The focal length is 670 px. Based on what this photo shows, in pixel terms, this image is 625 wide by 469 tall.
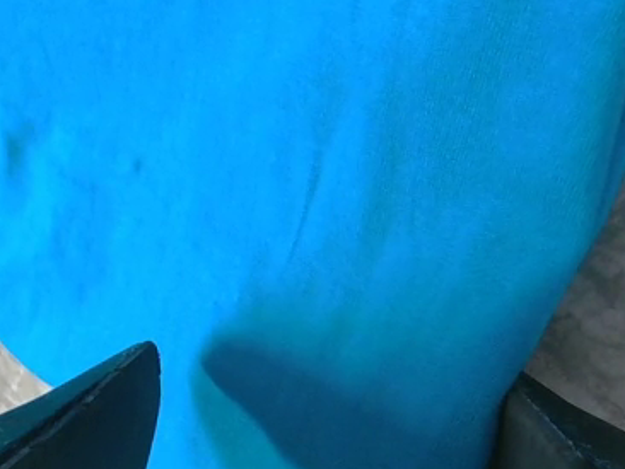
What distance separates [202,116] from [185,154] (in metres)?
0.011

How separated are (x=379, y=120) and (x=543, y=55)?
0.101 ft

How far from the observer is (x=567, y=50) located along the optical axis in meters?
0.098

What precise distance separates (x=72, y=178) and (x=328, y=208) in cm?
9.2

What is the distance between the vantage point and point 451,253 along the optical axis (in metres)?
0.116

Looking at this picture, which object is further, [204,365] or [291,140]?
[204,365]

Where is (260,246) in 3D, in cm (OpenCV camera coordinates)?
(-1.1, 0.3, 14.7)

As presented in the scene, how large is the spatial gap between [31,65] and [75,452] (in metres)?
0.124

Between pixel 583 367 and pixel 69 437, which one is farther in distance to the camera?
pixel 583 367

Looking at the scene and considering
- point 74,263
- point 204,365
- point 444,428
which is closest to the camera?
point 444,428

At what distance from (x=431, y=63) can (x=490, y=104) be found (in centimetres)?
1.3

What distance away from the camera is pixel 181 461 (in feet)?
0.571

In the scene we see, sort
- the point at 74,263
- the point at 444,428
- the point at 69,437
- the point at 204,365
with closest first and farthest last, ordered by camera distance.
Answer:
1. the point at 69,437
2. the point at 444,428
3. the point at 204,365
4. the point at 74,263

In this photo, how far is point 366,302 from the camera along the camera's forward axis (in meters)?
0.129

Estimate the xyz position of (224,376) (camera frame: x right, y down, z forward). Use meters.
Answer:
(-0.021, 0.034, 0.159)

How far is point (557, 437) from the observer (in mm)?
89

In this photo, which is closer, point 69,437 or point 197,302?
point 69,437

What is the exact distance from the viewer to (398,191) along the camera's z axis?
120mm

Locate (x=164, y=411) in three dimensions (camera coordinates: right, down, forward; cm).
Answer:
(-3.9, 4.7, 17.6)

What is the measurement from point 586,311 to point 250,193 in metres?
0.073

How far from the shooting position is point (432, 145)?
0.114m

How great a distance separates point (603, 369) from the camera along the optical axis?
0.128 meters

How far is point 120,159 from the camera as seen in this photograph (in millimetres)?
175
